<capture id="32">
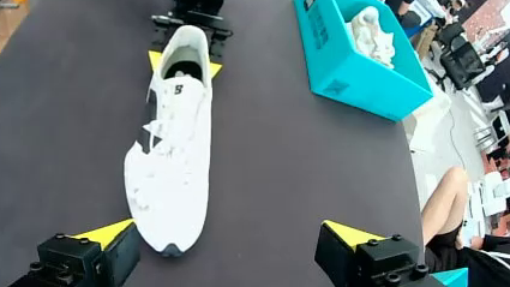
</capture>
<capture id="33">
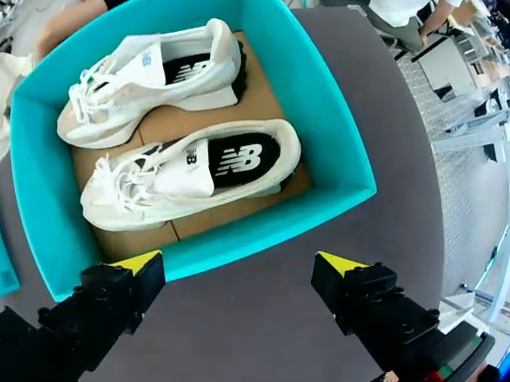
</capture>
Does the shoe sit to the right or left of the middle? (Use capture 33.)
left

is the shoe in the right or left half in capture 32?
left

